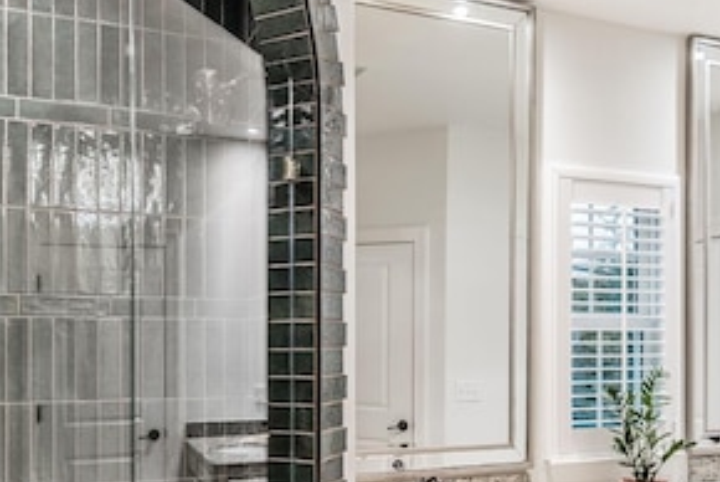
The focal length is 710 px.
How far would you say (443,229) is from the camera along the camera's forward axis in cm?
253

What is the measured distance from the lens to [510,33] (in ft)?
9.12

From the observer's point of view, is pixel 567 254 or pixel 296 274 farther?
pixel 567 254

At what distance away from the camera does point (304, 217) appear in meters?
1.67

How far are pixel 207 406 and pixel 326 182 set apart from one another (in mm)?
709

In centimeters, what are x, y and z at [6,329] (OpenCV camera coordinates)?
(-91, 23, 172)

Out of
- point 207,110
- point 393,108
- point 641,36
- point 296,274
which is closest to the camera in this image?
point 296,274

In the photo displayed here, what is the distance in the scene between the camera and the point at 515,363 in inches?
102

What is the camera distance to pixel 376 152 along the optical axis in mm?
2446

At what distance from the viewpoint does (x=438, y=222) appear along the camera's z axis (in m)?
2.53

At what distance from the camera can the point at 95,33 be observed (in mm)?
1899

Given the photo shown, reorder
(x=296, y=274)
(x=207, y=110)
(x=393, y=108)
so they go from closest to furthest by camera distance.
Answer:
1. (x=296, y=274)
2. (x=207, y=110)
3. (x=393, y=108)

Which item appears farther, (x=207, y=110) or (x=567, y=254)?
(x=567, y=254)

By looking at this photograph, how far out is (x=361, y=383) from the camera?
7.63 feet

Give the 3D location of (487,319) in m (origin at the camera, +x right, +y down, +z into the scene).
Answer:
(0.45, 0.29, 2.58)

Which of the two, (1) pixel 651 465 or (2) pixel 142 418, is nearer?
(2) pixel 142 418

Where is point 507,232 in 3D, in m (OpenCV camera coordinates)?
(0.53, -0.02, 2.65)

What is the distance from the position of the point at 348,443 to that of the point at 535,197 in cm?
138

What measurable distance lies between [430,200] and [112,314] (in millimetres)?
1209

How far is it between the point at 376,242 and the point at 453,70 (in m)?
0.71

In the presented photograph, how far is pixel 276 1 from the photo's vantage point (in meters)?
1.65

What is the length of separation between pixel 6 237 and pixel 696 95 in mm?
2719

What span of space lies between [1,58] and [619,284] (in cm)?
228
